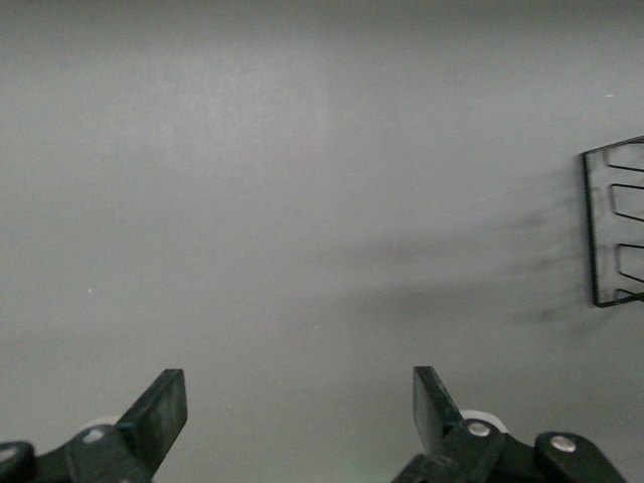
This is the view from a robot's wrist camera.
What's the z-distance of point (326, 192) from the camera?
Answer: 20.6 in
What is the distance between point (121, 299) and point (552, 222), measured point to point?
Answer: 24.3 in
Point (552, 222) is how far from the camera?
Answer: 21.2 in
